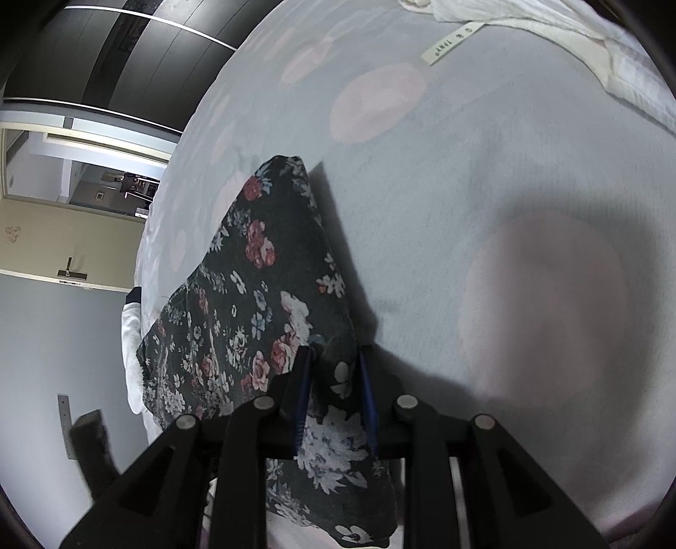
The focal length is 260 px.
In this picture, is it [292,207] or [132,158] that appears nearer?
[292,207]

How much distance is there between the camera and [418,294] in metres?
0.12

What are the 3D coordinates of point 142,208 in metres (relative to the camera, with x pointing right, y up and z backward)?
(-3.371, 1.314, -3.487)

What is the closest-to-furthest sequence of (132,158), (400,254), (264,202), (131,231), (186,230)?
(400,254) → (264,202) → (186,230) → (131,231) → (132,158)

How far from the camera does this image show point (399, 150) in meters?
0.13

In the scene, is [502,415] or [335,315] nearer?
[502,415]

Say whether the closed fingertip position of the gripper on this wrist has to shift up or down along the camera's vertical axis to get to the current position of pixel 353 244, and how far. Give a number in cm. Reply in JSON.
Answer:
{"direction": "up", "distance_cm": 5.9}

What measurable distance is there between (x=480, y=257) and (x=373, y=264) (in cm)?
5.6

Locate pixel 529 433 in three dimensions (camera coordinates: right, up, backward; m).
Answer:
(0.081, -0.063, -0.071)

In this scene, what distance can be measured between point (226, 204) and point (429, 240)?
0.24m

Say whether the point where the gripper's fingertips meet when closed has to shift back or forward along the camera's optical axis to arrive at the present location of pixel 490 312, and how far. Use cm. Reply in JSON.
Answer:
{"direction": "back", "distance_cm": 3.6}

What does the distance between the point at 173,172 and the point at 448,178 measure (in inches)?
30.37

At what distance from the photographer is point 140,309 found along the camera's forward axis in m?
0.66

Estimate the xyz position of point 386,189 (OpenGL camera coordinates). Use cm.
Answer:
(2.9, 5.2, -13.4)

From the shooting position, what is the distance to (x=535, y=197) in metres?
0.08

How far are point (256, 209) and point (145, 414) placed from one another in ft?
2.73

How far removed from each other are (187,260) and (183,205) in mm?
156

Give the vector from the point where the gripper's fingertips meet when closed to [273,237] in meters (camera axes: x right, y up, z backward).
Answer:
(-0.036, 0.064, -0.018)

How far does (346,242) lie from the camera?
5.89 inches

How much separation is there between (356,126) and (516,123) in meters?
0.10

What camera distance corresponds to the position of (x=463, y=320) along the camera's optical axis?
0.331 ft

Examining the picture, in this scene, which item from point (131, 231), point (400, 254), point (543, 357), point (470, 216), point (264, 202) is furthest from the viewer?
point (131, 231)

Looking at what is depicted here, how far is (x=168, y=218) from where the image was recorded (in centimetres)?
49.7

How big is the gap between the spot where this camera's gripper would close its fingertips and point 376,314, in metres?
0.03

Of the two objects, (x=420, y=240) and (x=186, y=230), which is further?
(x=186, y=230)

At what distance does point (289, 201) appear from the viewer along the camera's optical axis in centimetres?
14.4

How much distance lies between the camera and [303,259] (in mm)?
133
